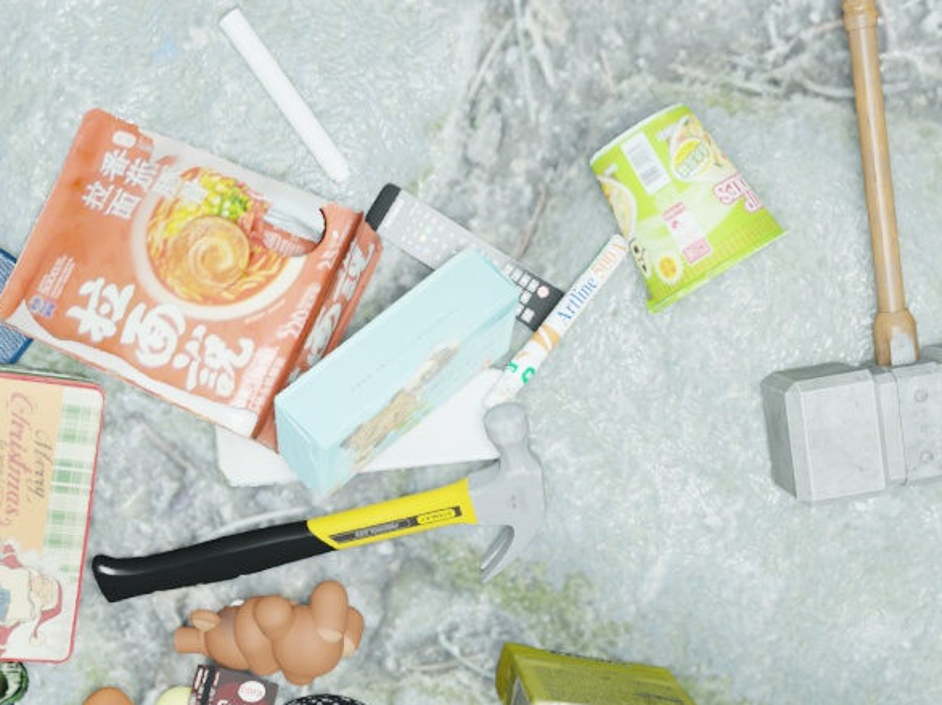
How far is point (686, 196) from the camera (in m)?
0.90
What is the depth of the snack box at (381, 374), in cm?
95.2
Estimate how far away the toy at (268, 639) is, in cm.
104.0
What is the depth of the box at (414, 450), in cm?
101.6
